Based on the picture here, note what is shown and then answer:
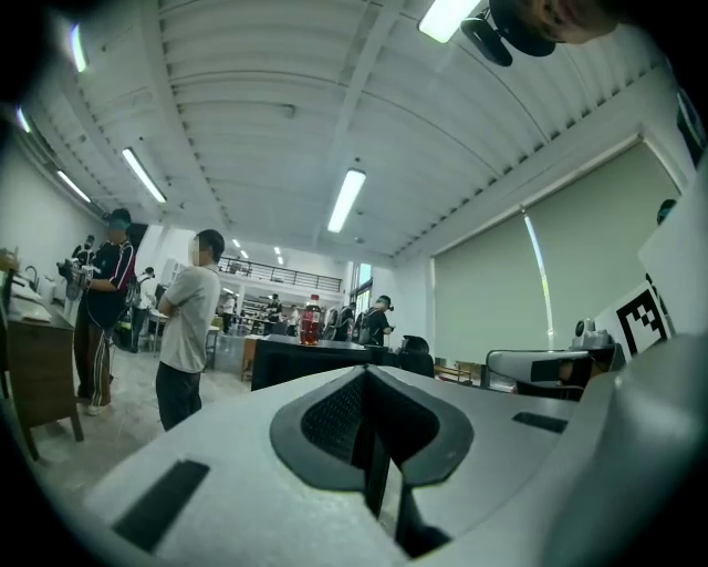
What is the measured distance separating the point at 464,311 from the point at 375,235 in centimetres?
205.2

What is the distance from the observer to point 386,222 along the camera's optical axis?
107.83 inches

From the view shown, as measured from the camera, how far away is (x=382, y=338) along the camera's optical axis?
6.832 ft

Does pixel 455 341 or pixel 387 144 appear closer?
pixel 387 144

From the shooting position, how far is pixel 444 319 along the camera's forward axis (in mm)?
2523

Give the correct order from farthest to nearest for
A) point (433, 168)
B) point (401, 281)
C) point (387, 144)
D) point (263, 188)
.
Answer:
point (401, 281) → point (263, 188) → point (433, 168) → point (387, 144)

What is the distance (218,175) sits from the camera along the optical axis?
1739mm

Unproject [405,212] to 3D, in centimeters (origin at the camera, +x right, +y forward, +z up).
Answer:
(71.7, 243.2, 111.9)

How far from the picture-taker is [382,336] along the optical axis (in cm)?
208.5

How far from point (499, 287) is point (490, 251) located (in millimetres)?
505

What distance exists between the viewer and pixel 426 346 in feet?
4.554

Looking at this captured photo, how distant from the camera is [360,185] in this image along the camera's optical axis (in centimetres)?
161.1

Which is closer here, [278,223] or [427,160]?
[427,160]

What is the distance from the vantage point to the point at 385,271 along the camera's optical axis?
4.090 metres

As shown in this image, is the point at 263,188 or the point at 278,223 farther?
the point at 278,223

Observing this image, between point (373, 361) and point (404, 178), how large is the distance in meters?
2.123

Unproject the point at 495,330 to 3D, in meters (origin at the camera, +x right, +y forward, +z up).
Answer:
(1.722, 1.743, -0.591)

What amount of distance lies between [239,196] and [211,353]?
2943 mm

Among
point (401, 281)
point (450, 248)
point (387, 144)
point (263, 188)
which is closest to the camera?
point (387, 144)

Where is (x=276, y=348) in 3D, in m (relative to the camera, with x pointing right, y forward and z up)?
(-0.226, 0.412, -0.175)

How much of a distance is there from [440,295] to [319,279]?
3345 millimetres

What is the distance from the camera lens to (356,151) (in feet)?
5.064

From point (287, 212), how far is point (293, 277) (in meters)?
2.314
